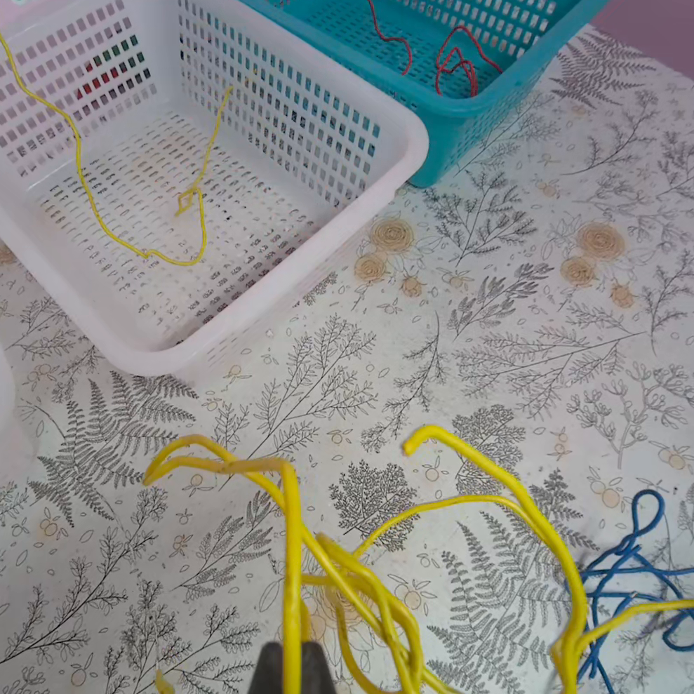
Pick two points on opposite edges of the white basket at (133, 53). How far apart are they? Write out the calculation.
Physical size ≈ 26.3 cm
Edge pixels: (20, 260), (293, 36)
Apparent size = √((293 - 20)² + (260 - 36)²) = 353 px
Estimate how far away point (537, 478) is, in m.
0.334
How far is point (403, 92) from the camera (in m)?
0.344
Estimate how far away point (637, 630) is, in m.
0.294
